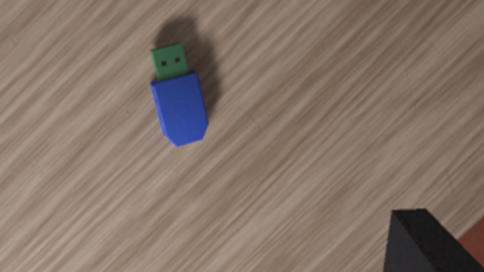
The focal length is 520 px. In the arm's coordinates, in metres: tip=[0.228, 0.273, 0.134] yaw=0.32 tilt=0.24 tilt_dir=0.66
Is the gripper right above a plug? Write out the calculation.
Plug: pixel (178, 96)
Spot straight below the gripper: (109, 131)
Offset right in the picture: about 0.027 m
Offset up in the picture: about 0.013 m
Picture right, in the arm's axes = (cos(yaw), sin(yaw)) = (cos(0.32), sin(0.32)) = (0.949, 0.315)
Picture up, in the arm's axes = (-sin(yaw), cos(yaw)) = (-0.315, 0.949)
Move = offset right * picture right + offset up * picture up = 0.027 * (0.949, 0.315) + 0.013 * (-0.315, 0.949) = (0.022, 0.021) m
New position = tip + move = (0.228, 0.273) + (0.022, 0.021) = (0.250, 0.294) m
Length of the move = sqrt(0.022^2 + 0.021^2) = 0.030 m
Lined up (within 0.02 m)? 0.030 >= 0.02, so no
